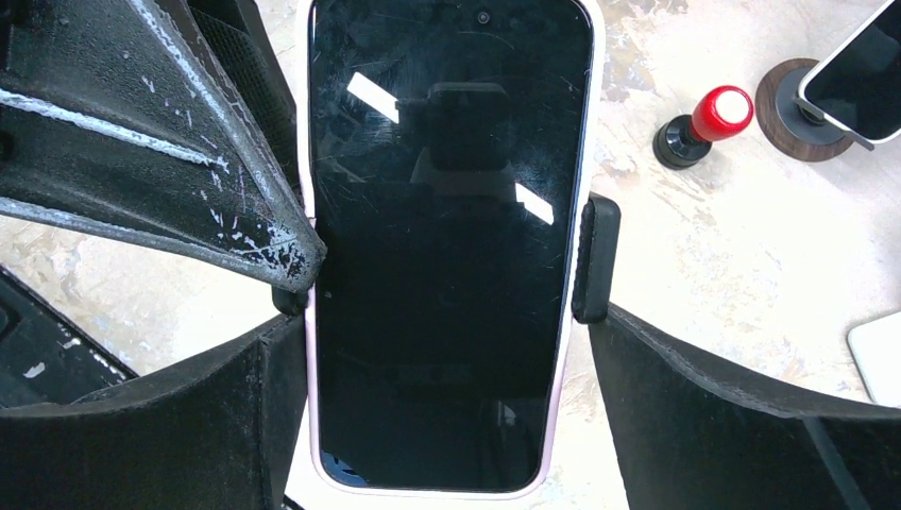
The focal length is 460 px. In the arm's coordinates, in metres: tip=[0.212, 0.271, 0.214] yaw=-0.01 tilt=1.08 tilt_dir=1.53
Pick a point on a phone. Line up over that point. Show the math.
Phone: pixel (451, 244)
Where the gripper would land: (454, 309)
Error right in the picture ≈ -0.002 m
Error up in the picture ≈ 0.015 m
Picture right, in the arm's axes = (cos(yaw), sin(yaw)) = (cos(-0.01), sin(-0.01)) = (1.000, -0.010)
Picture up, in the arm's axes = (-sin(yaw), cos(yaw)) = (0.010, 1.000)
Move = error right × picture right + error up × picture up = -0.002 × (1.000, -0.010) + 0.015 × (0.010, 1.000) = (-0.002, 0.015) m
New position = tip + move = (0.212, 0.271) + (-0.002, 0.015) = (0.210, 0.286) m
Length of the move = √((-0.002)² + 0.015²) = 0.015 m
Lined up before the move (within 0.02 m)? 0.015 < 0.02, so yes
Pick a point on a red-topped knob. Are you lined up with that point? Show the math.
Red-topped knob: pixel (711, 119)
Where the gripper would land: (454, 309)
Error right in the picture ≈ 0.185 m
Error up in the picture ≈ 0.142 m
Picture right, in the arm's axes = (cos(yaw), sin(yaw)) = (cos(-0.01), sin(-0.01)) = (1.000, -0.010)
Picture up, in the arm's axes = (-sin(yaw), cos(yaw)) = (0.010, 1.000)
Move = error right × picture right + error up × picture up = 0.185 × (1.000, -0.010) + 0.142 × (0.010, 1.000) = (0.186, 0.140) m
New position = tip + move = (0.212, 0.271) + (0.186, 0.140) = (0.398, 0.411) m
Length of the move = √(0.186² + 0.140²) = 0.233 m
Lined up (within 0.02 m)? 0.233 ≥ 0.02, so no
